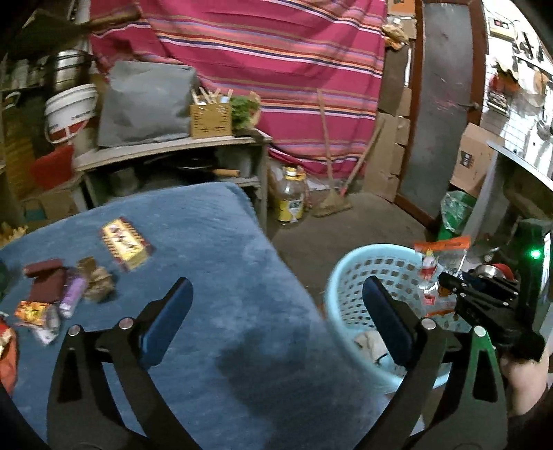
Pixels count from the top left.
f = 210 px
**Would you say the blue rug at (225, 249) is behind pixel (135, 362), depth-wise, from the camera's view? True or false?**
true

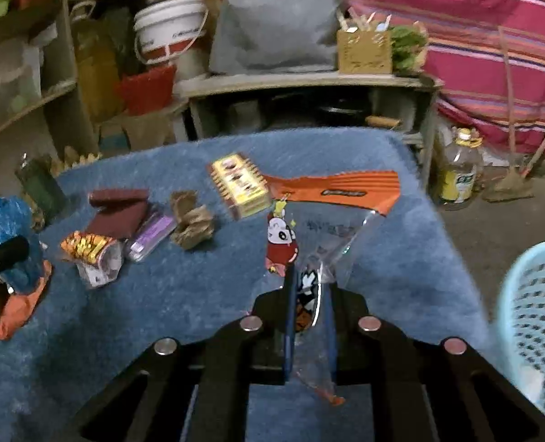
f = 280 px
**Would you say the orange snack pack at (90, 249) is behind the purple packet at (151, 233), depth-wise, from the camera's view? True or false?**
false

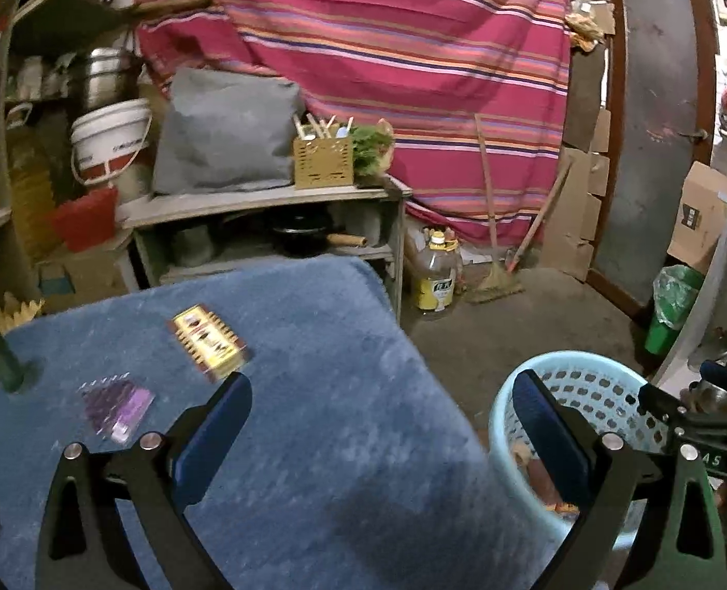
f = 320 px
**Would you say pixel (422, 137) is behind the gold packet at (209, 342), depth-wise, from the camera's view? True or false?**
true

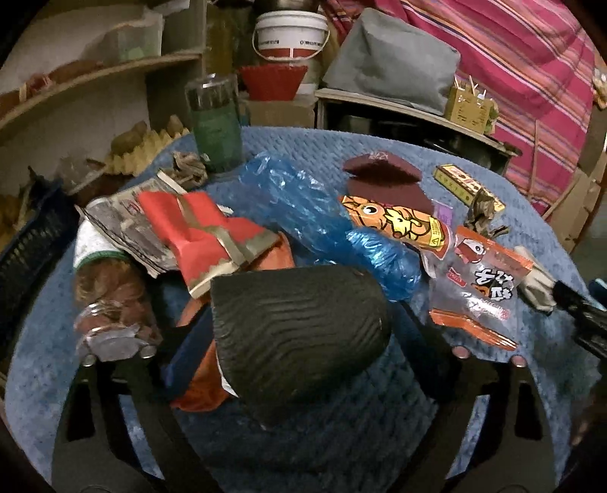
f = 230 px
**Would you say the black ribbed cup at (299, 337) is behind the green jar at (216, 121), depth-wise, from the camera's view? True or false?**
false

